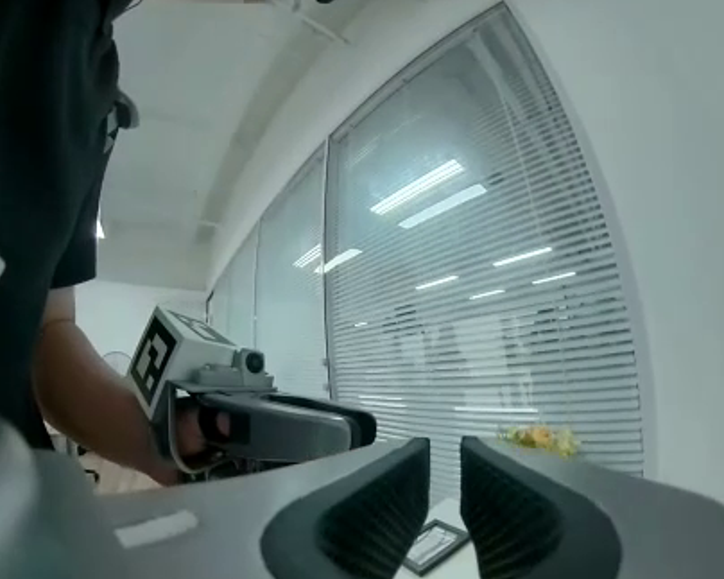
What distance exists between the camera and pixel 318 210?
1.462m

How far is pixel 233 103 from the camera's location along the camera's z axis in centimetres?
230.9

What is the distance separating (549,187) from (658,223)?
10.58 inches

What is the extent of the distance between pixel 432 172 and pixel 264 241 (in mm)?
1657

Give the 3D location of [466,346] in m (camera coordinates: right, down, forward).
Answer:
(0.273, 0.155, 0.671)

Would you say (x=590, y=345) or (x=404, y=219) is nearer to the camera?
(x=590, y=345)

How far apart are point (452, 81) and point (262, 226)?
71.98 inches

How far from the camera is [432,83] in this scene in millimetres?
908

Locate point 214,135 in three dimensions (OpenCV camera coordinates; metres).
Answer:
(-1.643, -1.597, 2.687)

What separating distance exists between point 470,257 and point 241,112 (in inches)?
109.24

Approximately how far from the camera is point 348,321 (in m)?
1.117

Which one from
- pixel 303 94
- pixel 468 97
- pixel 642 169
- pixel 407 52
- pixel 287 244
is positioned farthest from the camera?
pixel 303 94

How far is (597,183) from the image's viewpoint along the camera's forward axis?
16.67 inches

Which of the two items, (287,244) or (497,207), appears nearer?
(497,207)

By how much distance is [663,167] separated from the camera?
0.980 feet

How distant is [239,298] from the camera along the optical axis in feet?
8.588

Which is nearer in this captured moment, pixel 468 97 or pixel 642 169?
pixel 642 169

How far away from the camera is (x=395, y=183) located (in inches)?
39.11

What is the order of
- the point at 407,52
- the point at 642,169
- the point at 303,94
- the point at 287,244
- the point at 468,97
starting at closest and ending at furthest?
the point at 642,169
the point at 468,97
the point at 407,52
the point at 287,244
the point at 303,94

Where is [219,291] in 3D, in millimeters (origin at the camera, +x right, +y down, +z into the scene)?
(-1854, 14, 3542)

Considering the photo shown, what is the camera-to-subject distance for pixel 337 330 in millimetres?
1178

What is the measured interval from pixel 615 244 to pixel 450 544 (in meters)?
0.731

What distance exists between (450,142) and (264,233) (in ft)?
5.725
